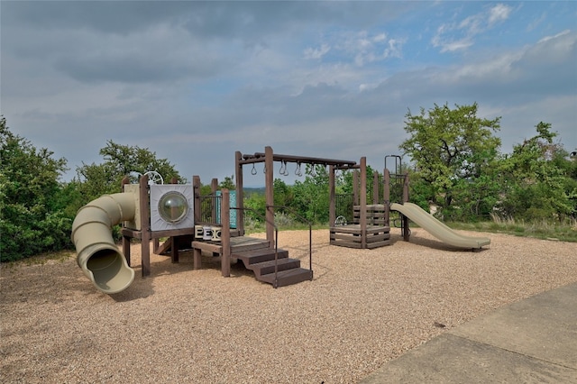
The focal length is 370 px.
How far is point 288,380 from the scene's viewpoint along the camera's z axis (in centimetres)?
308

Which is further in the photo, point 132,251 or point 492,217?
point 492,217

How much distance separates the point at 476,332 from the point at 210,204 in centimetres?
644

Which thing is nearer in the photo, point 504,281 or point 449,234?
point 504,281

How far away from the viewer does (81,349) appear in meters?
3.73

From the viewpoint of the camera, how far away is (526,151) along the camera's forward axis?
660 inches

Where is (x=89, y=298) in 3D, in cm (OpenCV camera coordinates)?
(-297, 160, 558)

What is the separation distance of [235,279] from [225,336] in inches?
102

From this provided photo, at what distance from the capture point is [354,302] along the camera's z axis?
5188 millimetres

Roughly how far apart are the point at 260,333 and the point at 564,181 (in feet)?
60.1

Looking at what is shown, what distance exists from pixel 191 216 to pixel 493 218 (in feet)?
43.5

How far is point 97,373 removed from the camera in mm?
3227

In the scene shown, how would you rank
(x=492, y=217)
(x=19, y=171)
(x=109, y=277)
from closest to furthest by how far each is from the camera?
(x=109, y=277)
(x=19, y=171)
(x=492, y=217)

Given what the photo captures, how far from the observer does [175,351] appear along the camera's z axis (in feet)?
12.0

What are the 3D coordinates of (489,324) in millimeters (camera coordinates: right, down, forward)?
(2320, 1538, 4316)

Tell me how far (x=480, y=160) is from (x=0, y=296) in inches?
673

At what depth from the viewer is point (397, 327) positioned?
4254 mm

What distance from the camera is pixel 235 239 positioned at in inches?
302

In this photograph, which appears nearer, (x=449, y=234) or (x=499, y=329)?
(x=499, y=329)

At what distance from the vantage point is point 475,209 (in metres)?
16.8

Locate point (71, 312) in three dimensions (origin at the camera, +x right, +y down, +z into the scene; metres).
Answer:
(-2.86, 1.59, 4.93)

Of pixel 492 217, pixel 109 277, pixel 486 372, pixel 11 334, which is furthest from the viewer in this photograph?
pixel 492 217

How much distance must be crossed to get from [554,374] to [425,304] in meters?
2.01
